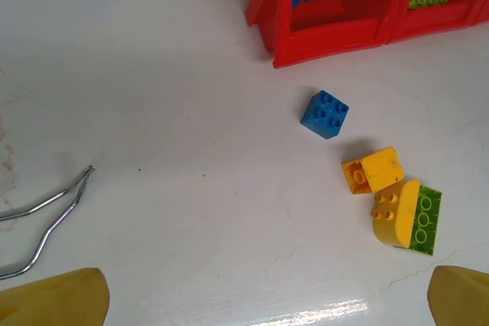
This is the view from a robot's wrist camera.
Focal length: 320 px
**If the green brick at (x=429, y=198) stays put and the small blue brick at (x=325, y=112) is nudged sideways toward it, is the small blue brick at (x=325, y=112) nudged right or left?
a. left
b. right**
b

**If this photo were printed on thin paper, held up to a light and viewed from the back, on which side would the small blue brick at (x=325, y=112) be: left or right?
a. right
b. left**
b

